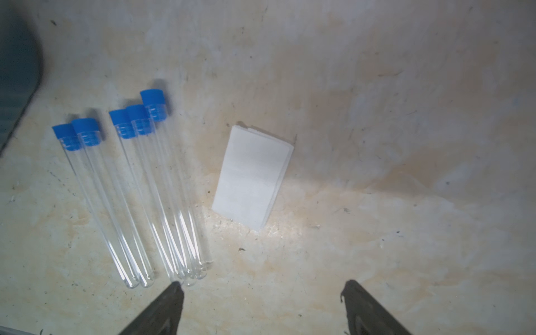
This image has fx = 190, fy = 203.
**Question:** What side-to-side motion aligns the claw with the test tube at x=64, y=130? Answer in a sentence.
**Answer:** The lateral shift required before the jaws line up with the test tube at x=64, y=130 is 17.2 cm left.

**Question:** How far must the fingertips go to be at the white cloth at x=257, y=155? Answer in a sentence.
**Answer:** The separation between the fingertips and the white cloth at x=257, y=155 measures 8.8 cm.

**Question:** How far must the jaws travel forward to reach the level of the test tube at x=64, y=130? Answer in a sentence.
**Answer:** Only counting the approach direction, the test tube at x=64, y=130 is forward of the fingertip plane by 9.5 cm.

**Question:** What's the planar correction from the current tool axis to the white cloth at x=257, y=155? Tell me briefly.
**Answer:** It's 0.7 cm left and 3.5 cm up.

